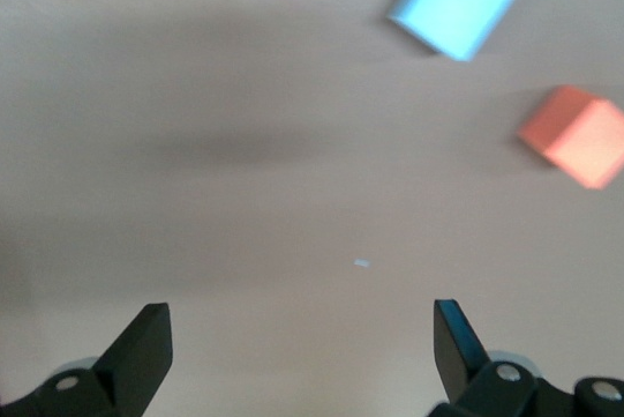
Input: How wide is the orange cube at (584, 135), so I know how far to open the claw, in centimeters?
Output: Approximately 8.9 centimeters
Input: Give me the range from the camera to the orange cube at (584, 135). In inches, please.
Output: Approximately 14.9 inches
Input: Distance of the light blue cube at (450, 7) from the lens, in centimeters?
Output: Approximately 34.1 centimeters
